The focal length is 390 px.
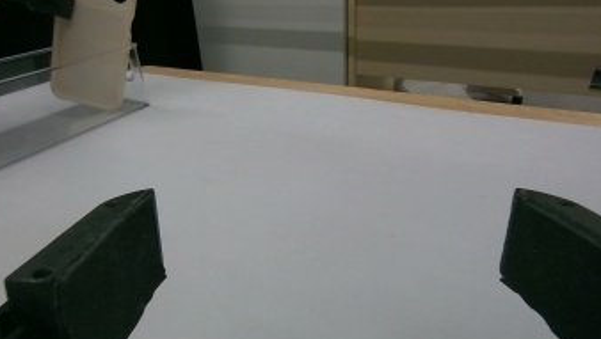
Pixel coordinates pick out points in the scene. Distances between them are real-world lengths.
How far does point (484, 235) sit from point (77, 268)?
0.227 m

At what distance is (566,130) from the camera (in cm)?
34.5

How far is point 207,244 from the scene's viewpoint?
0.240 m

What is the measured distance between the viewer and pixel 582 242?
7.6cm

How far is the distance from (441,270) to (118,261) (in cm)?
18.1

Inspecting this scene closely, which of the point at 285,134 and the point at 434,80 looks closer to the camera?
the point at 285,134

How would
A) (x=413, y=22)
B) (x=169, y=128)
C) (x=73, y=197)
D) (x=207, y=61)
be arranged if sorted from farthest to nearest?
(x=207, y=61)
(x=413, y=22)
(x=169, y=128)
(x=73, y=197)

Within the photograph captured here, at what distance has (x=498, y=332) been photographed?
17.4cm

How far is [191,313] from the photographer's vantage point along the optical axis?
7.66 inches

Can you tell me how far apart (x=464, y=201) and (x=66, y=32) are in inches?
17.35

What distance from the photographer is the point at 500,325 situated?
0.177 meters

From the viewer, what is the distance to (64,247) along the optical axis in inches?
2.57

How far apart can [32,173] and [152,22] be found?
3.952 ft

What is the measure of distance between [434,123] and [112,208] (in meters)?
0.346

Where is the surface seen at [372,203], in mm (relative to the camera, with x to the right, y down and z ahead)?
(50, 24, 269)

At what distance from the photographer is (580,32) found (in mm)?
1158

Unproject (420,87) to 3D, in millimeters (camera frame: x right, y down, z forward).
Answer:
(559, -381, 1817)

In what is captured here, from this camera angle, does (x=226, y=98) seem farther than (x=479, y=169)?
Yes

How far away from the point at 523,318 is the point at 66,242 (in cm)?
19.3

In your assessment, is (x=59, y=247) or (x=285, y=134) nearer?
(x=59, y=247)

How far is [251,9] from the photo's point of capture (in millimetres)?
1626

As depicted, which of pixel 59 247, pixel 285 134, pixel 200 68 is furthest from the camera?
pixel 200 68

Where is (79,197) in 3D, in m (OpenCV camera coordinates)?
(-0.172, 0.022, 0.296)
